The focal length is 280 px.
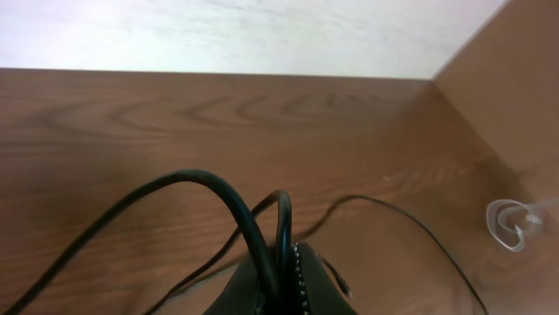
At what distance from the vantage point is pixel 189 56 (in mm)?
508

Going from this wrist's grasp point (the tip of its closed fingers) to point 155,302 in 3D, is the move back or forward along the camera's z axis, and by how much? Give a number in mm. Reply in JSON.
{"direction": "forward", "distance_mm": 215}

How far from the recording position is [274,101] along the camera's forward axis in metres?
0.592

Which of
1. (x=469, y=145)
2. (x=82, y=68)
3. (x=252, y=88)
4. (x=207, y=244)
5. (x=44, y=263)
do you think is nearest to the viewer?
(x=44, y=263)

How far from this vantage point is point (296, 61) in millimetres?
637

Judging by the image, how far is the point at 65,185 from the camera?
34.0 cm

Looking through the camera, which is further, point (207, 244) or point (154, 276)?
point (207, 244)

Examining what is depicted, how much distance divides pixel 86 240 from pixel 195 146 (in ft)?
0.633

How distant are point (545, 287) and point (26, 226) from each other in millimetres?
906

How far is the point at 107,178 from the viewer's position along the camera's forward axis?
1.200ft

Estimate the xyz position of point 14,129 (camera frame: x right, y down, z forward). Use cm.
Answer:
(-33.7, -3.5, 35.4)

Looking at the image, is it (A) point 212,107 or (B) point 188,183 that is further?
(A) point 212,107

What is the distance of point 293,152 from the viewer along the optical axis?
0.528m

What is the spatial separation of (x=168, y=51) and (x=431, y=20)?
653 millimetres

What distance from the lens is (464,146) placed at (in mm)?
821

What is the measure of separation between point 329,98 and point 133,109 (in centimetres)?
42.7

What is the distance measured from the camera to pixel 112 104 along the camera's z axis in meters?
0.431

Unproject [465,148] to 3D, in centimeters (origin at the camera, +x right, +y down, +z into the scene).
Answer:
(53.2, -2.8, 81.6)

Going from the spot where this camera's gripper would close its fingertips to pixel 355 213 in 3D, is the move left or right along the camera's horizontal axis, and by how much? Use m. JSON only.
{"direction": "right", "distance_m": 0.131}

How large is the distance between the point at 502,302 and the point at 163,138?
0.666 m

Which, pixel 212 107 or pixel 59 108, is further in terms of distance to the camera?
pixel 212 107

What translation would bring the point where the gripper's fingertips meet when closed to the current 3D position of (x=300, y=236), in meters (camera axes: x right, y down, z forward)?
(0.029, 0.086, 0.336)

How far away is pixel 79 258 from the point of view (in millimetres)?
304

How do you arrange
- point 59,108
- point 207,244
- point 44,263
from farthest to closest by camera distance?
point 59,108
point 207,244
point 44,263

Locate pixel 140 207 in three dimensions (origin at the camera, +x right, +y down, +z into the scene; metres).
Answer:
(-0.181, 0.064, 0.361)

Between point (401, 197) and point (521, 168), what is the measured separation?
53.1cm

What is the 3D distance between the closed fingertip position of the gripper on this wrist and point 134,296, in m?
0.288
